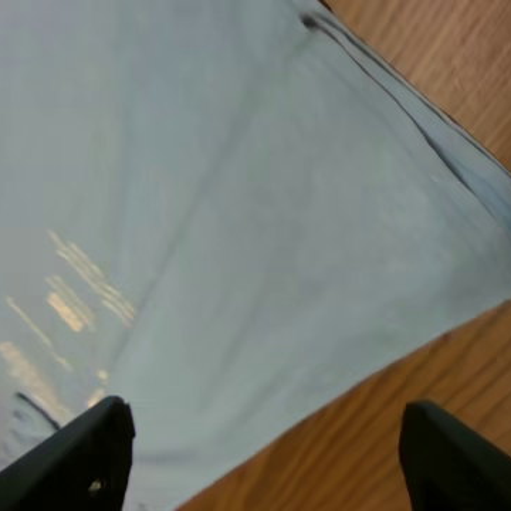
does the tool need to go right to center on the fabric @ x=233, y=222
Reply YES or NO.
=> NO
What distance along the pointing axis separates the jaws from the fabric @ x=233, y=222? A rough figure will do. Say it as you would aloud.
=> eighteen centimetres
